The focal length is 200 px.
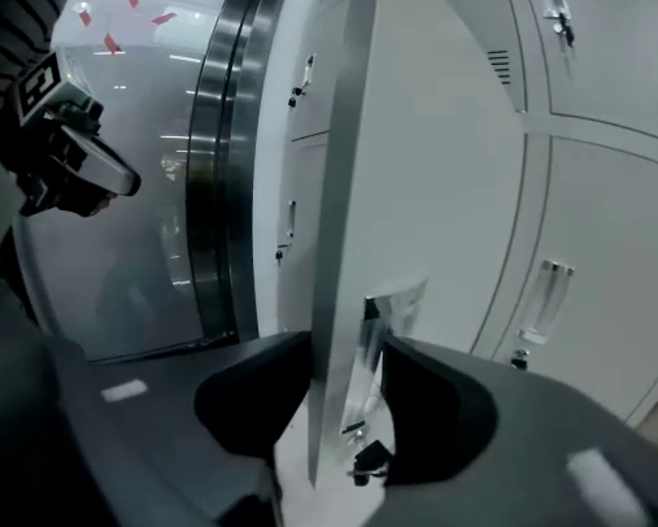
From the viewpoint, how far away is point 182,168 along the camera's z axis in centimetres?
54.3

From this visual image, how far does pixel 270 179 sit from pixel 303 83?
30.4cm

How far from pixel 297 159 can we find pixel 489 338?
1.891ft

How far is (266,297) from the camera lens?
2.270 ft

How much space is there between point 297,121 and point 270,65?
208mm

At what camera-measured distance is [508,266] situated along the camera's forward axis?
0.610ft

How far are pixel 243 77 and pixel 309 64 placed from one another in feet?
0.629

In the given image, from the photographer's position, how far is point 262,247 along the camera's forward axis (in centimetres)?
62.1

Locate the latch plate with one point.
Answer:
[378, 312]

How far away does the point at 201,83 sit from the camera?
44.4 cm

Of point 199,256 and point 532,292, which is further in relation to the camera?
point 199,256

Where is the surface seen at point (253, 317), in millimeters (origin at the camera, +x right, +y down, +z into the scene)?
(-264, 190, 673)

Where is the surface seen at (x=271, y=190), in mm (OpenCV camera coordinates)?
(-182, -224, 578)

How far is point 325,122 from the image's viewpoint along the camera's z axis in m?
0.393

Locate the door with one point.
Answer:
(425, 143)

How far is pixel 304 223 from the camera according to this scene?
20.31 inches

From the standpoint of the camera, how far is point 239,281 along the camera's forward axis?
599mm

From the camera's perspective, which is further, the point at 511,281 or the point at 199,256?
the point at 199,256

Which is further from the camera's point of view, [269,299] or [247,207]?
[269,299]
